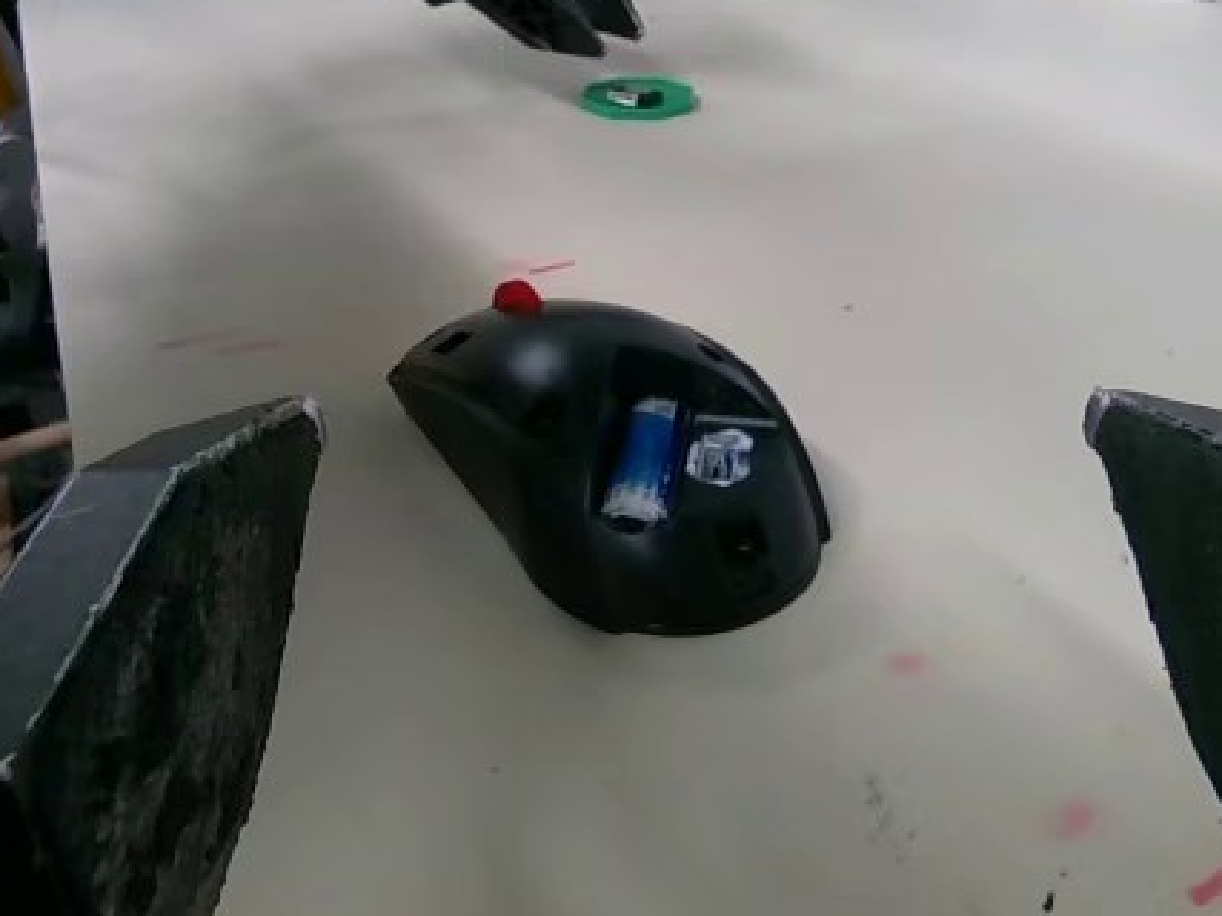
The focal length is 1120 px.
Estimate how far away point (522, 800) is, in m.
0.164
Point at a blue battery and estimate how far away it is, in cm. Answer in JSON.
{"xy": [639, 490], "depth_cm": 19.9}
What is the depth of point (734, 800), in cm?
16.3
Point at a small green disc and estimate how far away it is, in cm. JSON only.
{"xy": [619, 98], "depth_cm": 45.4}
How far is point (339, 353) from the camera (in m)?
0.289
